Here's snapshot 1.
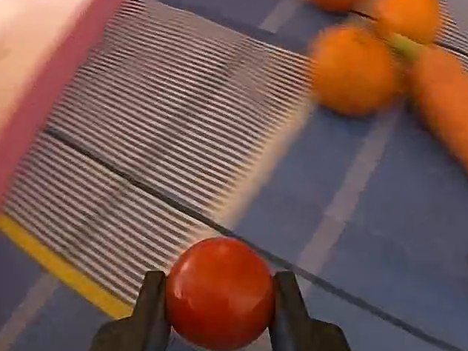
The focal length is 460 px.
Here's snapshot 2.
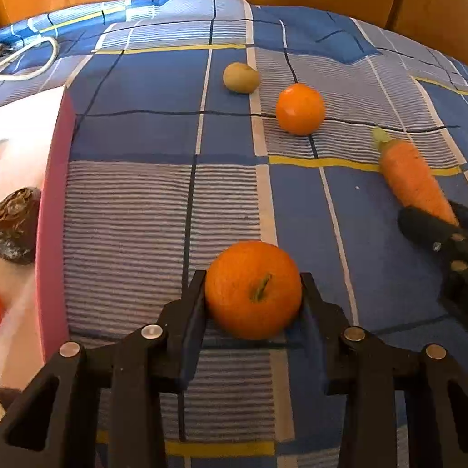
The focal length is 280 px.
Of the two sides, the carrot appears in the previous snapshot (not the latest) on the right.
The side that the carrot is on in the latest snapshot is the right.
